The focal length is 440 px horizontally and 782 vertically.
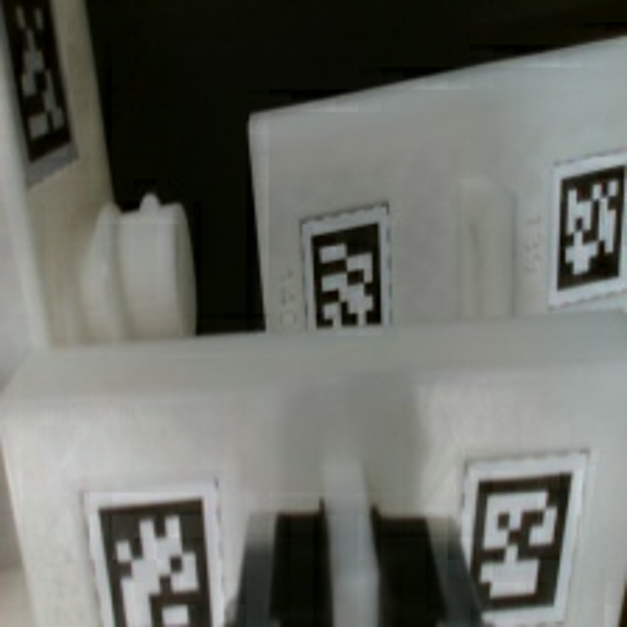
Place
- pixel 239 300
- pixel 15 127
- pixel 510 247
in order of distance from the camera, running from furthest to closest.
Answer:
pixel 239 300 → pixel 510 247 → pixel 15 127

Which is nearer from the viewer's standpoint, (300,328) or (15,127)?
(15,127)

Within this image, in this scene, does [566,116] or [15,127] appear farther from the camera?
[566,116]

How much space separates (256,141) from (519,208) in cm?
7.8

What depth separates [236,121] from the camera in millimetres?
131

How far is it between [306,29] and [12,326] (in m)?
0.102

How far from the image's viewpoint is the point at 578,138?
0.129 meters

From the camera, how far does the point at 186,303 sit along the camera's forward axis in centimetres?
10.6

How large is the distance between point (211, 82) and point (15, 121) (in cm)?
5.4

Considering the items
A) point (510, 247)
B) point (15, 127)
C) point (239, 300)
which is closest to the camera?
point (15, 127)

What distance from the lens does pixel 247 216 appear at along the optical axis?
0.136 m

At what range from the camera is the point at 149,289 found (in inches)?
3.89

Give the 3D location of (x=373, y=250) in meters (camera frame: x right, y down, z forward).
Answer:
(0.016, -0.010, 0.130)

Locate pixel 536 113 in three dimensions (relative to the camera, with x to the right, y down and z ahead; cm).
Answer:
(6.2, -3.1, 12.7)

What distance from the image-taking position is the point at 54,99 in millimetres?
102

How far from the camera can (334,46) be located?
130 millimetres

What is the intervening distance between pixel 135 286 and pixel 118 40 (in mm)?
49

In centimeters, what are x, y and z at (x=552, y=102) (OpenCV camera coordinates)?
(6.7, -3.3, 12.7)

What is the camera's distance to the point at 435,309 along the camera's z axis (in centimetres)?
13.4

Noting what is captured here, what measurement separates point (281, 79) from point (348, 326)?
0.046m

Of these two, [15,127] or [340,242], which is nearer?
[15,127]

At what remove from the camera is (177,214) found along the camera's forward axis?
0.104m

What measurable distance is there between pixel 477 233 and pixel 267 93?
6.4 centimetres
